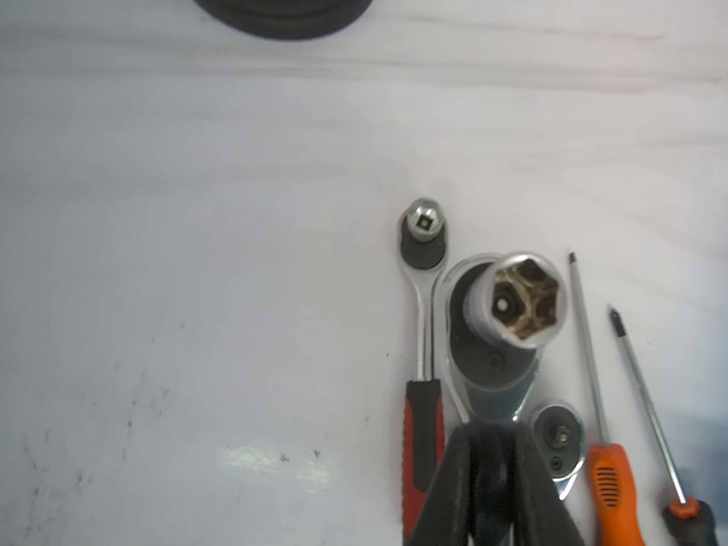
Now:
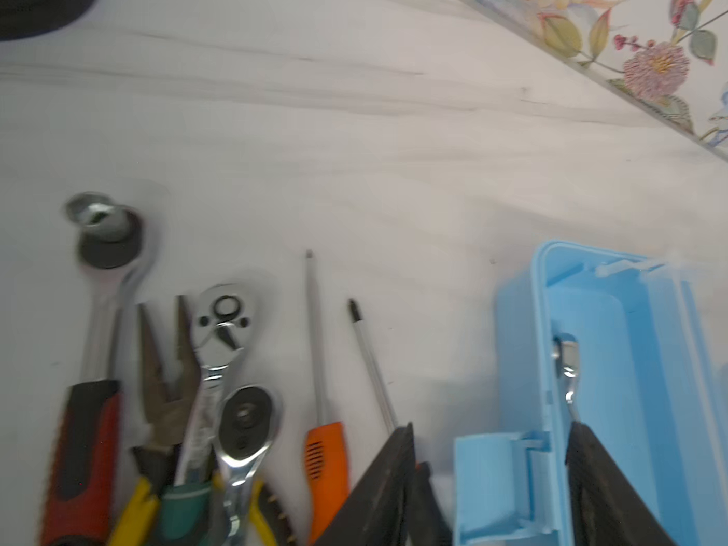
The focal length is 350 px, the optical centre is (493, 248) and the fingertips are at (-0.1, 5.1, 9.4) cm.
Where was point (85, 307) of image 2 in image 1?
[401, 304]
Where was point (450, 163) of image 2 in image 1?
[697, 150]
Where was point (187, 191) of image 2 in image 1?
[467, 186]
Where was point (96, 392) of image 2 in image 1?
[432, 393]
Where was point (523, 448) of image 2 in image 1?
out of view
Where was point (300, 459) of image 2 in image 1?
[583, 476]
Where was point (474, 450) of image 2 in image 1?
out of view
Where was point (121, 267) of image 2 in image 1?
[434, 269]
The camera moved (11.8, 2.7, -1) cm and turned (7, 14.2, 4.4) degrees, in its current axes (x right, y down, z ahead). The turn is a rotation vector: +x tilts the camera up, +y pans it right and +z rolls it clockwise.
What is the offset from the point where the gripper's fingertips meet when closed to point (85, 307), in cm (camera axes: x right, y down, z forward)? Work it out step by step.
Match in image 1: (401, 304)
Lens distortion: small
Corrected for the turn = (401, 304) rotated by (-7, -14.2, -4.4) degrees = (302, 369)
Disparity in x = 302 - 85 = 217 px
Pixels from centre = 302 - 493 = -191 px
Depth = (focal length * move right - pixels from centre * move ahead) / disparity = (350 * 11.8 - (-191) * (-1)) / 217 = (4130 - 191) / 217 = 3939 / 217 = 18.2 cm
Right of the camera ≈ -21.3 cm
Down from the camera ≈ 2.9 cm
Offset = (right, down, depth) - fingertips = (-21.3, 2.9, 18.2) - (-0.1, 5.1, 9.4) = (-21.2, -2.2, 8.8) cm
Would closing now pinch that exact spot? no
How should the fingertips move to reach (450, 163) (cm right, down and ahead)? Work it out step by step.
Match in image 1: (697, 150)
Lens distortion: small
Corrected for the turn = (697, 150) rotated by (-7, -14.2, -4.4) degrees = (585, 192)
Disparity in x = 585 - 450 = 135 px
Pixels from centre = 585 - 493 = 92 px
Depth = (focal length * move right - pixels from centre * move ahead) / disparity = (350 * 11.8 - 92 * (-1)) / 135 = (4130 - (-92)) / 135 = 4222 / 135 = 31.3 cm
Right of the camera ≈ -3.8 cm
Down from the camera ≈ -7.1 cm
Offset = (right, down, depth) - fingertips = (-3.8, -7.1, 31.3) - (-0.1, 5.1, 9.4) = (-3.7, -12.2, 21.9) cm
Would closing now pinch that exact spot? no
